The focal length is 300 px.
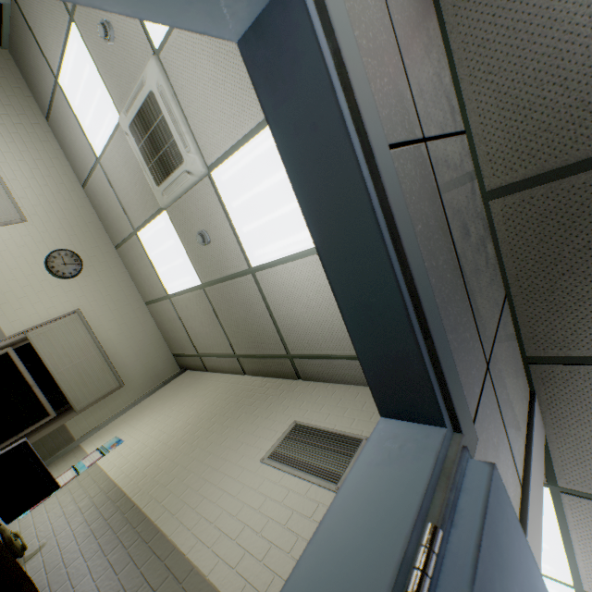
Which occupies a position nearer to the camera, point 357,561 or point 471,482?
point 357,561

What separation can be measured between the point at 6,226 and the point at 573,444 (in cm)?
621

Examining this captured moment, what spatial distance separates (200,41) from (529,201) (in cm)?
247

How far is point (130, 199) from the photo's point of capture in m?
3.83

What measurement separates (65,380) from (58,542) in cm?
236

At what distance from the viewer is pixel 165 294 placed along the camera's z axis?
14.4ft

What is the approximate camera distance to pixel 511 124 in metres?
1.38

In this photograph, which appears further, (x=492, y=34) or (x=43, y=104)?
(x=43, y=104)

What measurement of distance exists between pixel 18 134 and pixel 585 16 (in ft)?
19.5

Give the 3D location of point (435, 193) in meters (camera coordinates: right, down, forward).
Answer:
(0.49, -0.36, 1.03)

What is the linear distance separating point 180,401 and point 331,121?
4.08m

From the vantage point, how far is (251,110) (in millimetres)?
2193

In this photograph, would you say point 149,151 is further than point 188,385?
No

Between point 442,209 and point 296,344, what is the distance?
7.12 ft

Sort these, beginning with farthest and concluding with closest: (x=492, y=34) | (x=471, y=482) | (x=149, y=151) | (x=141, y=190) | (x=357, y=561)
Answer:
(x=141, y=190) > (x=149, y=151) > (x=492, y=34) > (x=471, y=482) > (x=357, y=561)

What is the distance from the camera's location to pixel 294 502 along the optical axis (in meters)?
1.83

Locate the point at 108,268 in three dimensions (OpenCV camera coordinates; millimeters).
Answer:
(-2984, -435, 4715)

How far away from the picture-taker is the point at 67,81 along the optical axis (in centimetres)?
356

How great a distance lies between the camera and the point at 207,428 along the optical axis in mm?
3039

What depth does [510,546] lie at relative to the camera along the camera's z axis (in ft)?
2.30

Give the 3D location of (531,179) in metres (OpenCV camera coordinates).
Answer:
(1.14, -0.56, 1.43)

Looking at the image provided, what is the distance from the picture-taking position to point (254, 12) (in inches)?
25.1

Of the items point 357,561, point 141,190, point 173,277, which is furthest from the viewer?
point 173,277
